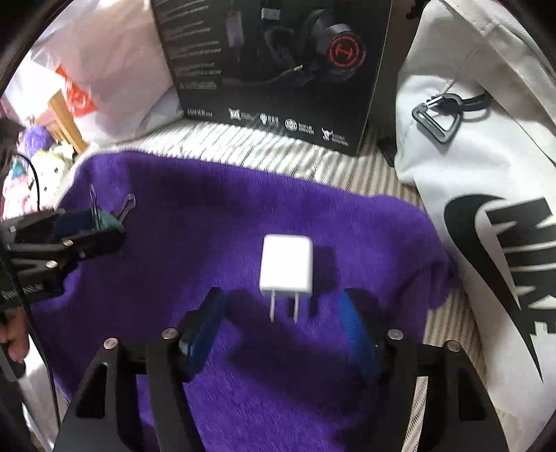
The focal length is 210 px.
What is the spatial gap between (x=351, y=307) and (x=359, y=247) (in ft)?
0.128

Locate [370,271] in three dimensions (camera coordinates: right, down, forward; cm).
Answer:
(5.2, 2.1, 11.7)

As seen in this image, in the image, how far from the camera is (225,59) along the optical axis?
0.134m

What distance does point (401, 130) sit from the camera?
132mm

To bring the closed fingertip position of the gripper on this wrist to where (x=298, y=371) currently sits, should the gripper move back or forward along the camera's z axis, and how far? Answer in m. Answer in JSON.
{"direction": "back", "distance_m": 0.025}

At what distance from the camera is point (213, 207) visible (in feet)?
0.482

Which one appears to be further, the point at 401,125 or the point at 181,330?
the point at 401,125

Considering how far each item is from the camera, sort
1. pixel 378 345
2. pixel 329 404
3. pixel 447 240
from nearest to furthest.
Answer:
pixel 378 345 < pixel 329 404 < pixel 447 240

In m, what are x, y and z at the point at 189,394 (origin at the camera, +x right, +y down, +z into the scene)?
(-0.058, 0.098, 0.096)

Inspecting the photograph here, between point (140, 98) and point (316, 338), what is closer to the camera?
point (316, 338)

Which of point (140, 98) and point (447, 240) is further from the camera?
point (140, 98)

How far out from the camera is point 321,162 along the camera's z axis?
0.596ft

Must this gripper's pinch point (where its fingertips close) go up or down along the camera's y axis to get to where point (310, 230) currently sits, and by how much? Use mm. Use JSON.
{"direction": "up", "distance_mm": 40}

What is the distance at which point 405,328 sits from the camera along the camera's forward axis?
88mm

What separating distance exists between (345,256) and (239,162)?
12.5 cm

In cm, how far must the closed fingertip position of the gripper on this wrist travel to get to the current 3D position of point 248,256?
3.4

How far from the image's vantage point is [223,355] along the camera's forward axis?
0.357 ft

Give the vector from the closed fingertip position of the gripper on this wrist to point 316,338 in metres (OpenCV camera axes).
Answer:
(0.019, 0.022, -0.017)

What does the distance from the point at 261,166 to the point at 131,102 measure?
0.598 ft

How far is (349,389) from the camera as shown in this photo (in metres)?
0.096

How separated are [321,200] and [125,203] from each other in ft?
0.578

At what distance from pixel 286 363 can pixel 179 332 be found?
0.211 ft

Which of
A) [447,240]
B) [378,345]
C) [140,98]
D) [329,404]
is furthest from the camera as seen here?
[140,98]

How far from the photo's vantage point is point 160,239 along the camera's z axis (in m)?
0.144

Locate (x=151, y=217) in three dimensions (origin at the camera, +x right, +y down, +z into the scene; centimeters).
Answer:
(-10.9, -1.5, 15.2)

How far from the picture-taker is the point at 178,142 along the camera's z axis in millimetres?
205

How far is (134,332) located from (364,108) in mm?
238
